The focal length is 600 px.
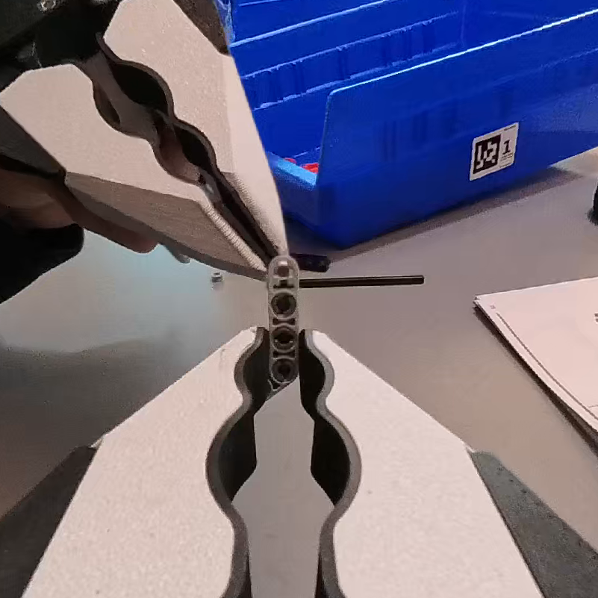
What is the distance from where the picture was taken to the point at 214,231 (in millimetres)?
164

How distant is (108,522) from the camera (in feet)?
0.252

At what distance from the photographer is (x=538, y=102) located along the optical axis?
1.458 feet

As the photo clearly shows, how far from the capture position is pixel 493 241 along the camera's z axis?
41.0cm

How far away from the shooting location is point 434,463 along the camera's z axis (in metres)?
0.089

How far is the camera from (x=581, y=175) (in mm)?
496

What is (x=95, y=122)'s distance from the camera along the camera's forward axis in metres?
0.181

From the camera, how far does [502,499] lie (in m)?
0.083
